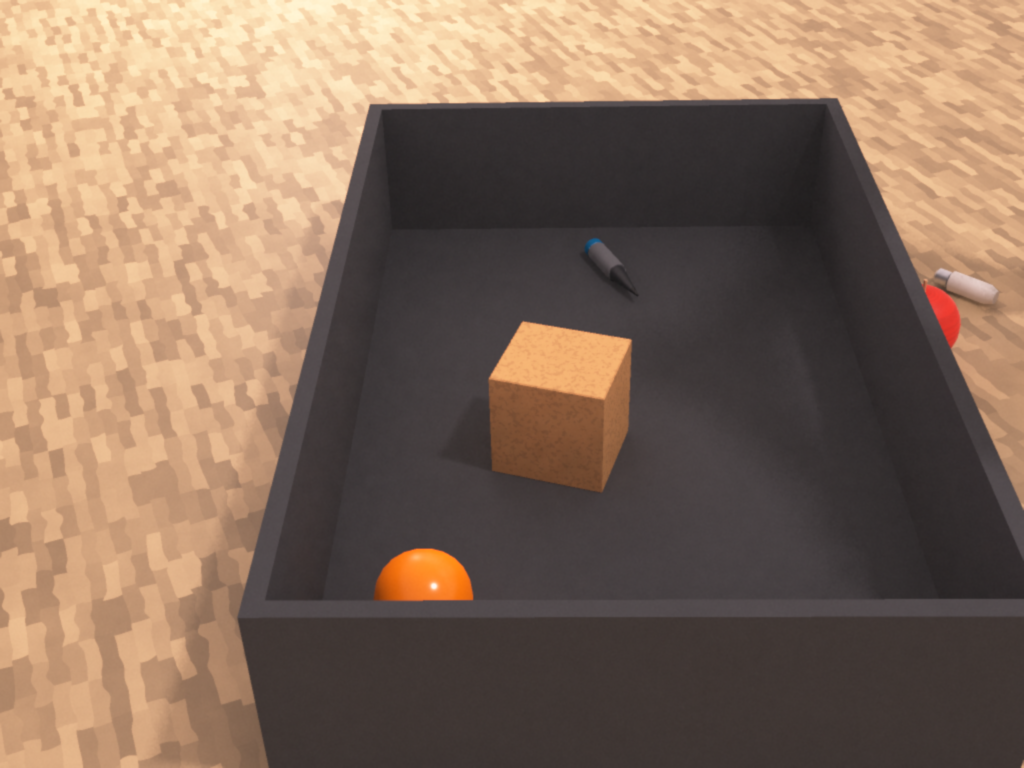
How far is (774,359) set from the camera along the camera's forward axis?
0.991 metres

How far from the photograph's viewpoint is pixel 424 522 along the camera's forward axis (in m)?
0.850

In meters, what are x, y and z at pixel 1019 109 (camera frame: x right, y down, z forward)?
(0.533, -0.288, 1.352)

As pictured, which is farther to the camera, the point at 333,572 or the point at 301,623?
the point at 333,572

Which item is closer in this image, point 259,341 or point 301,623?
point 301,623

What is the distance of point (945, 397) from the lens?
769mm

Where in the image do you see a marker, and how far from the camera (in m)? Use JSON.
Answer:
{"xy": [609, 264], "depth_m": 1.081}

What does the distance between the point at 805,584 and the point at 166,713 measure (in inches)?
15.28

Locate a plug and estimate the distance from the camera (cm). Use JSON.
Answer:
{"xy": [966, 286], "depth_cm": 105.1}

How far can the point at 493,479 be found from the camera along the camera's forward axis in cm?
88.4

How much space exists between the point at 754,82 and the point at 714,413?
0.614 meters

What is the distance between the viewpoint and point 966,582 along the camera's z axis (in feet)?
2.403

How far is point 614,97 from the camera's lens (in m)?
1.399

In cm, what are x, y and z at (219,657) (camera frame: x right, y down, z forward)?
(-17.3, 16.2, 76.3)

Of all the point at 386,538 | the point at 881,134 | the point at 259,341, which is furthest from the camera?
the point at 881,134

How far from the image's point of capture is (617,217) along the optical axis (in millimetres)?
1156

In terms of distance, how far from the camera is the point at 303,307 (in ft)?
3.514

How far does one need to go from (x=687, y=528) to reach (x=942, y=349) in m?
0.195

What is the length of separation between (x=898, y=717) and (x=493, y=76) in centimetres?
97.3
